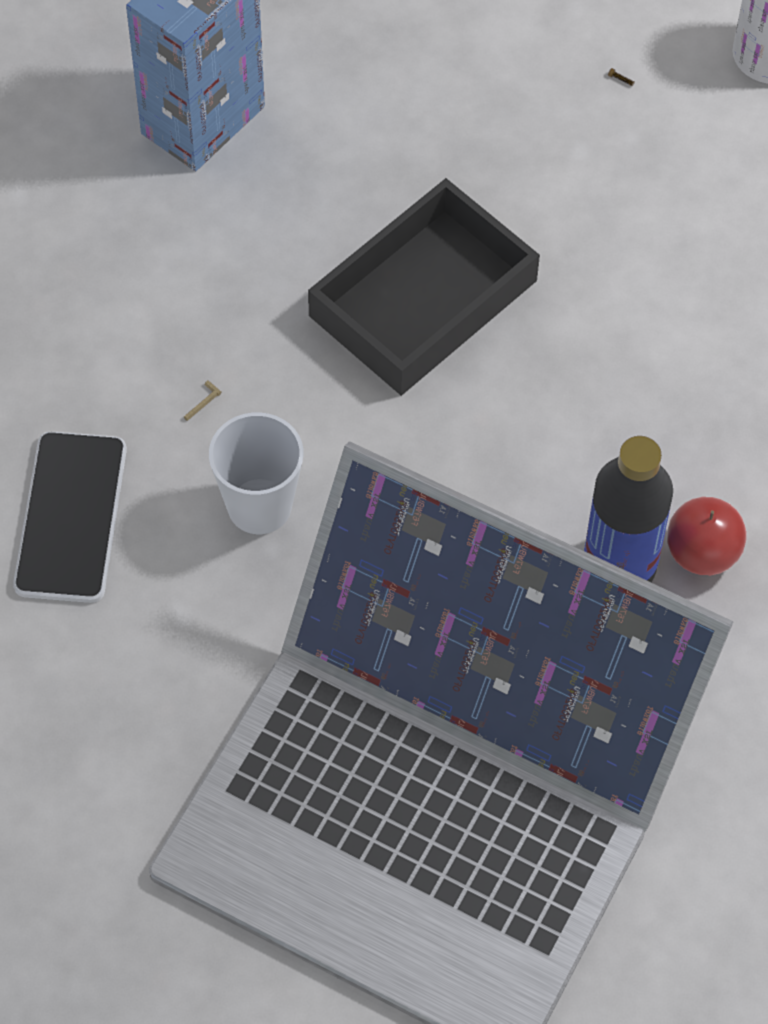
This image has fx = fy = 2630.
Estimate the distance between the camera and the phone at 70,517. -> 2.03 metres
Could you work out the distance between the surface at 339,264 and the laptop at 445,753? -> 0.42 metres
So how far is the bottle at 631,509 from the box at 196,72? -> 0.51 metres
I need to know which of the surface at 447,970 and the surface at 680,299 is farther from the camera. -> The surface at 680,299
